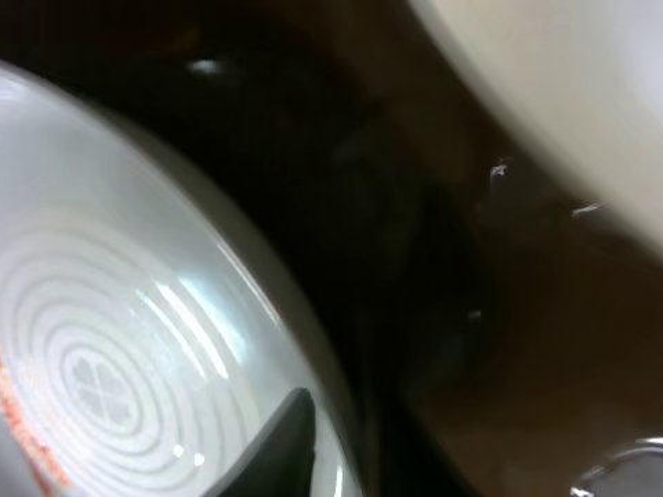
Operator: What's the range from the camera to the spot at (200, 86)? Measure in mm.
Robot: around 95 mm
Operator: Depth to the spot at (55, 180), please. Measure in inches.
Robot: around 5 in
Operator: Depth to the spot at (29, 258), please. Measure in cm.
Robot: around 13 cm
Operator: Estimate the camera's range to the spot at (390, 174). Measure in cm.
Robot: around 8 cm
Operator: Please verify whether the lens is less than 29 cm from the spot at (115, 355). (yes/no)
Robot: yes
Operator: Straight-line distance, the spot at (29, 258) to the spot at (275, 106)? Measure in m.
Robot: around 0.09 m
